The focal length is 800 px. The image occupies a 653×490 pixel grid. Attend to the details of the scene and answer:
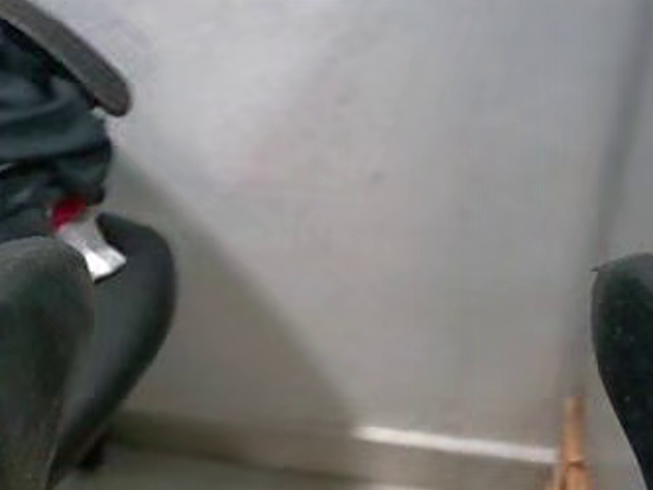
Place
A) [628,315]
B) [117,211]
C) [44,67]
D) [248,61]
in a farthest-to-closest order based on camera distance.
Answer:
[117,211]
[248,61]
[44,67]
[628,315]

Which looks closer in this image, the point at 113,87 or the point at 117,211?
the point at 113,87

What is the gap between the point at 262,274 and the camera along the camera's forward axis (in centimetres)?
90.6

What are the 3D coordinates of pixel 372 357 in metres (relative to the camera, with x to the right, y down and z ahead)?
(0.052, 0.130, 0.937)

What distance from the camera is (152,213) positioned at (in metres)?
0.89

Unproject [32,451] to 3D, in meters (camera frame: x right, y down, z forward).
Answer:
(-0.030, 0.021, 0.081)

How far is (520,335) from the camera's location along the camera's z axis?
88.5 cm

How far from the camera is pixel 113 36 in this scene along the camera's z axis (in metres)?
0.78

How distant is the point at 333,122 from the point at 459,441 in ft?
1.41

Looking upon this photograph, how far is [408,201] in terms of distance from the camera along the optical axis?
32.77 inches

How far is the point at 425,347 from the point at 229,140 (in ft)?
1.06

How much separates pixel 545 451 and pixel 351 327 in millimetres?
276

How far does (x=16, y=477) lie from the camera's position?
0.08 metres

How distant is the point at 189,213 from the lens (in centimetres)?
88.1

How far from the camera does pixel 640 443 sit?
0.09 m

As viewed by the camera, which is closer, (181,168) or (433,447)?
(181,168)

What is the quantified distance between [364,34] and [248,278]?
313 mm

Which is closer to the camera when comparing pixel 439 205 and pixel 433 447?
pixel 439 205

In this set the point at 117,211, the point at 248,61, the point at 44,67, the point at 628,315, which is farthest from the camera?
the point at 117,211

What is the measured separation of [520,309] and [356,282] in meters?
0.18

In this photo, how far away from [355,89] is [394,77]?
0.132 feet

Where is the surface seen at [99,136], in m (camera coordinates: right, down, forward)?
(-0.191, -0.091, 0.660)

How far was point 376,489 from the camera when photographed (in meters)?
1.03
